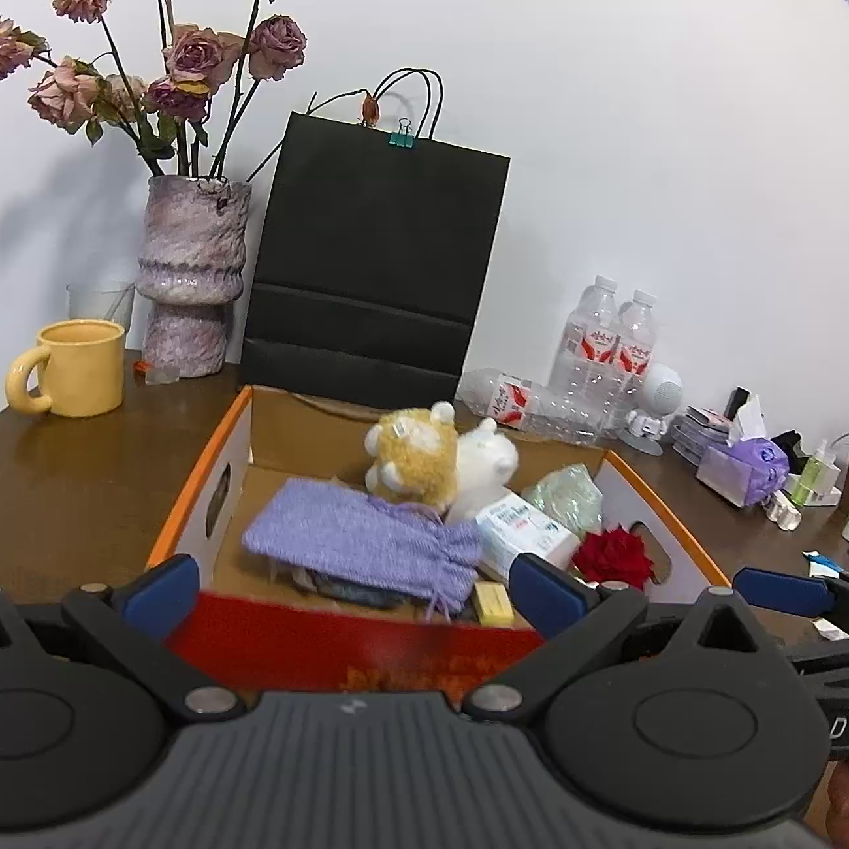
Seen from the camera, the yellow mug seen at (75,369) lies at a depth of 407mm.
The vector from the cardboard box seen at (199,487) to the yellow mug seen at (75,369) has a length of 260mm.
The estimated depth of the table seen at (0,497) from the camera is 297mm.
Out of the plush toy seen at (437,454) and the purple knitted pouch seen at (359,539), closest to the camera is the purple knitted pouch.
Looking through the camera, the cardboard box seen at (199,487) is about 248mm away.
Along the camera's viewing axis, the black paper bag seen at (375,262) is 512mm out.
